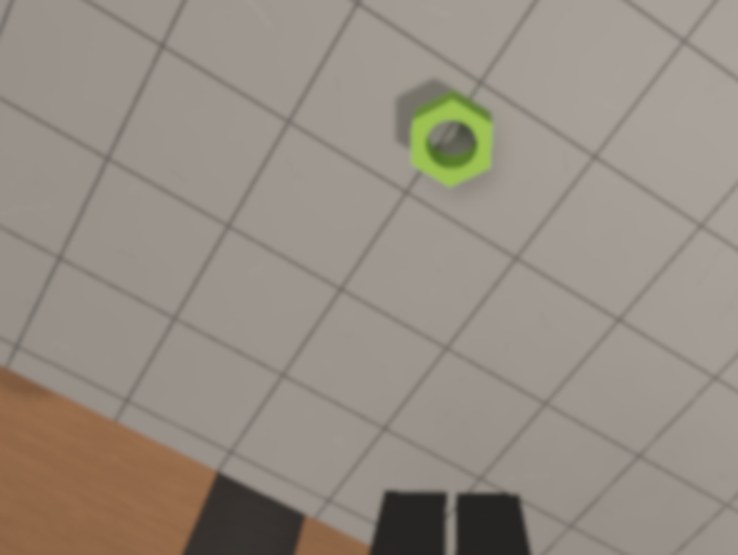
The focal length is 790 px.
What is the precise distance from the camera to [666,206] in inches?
10.49

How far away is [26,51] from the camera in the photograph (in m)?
0.27

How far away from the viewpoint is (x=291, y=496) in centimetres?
35.1

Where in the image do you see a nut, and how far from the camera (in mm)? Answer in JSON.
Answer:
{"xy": [441, 161], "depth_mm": 260}

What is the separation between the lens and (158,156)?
0.28 meters

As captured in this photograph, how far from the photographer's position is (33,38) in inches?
10.53

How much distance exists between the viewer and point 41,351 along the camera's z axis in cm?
32.9
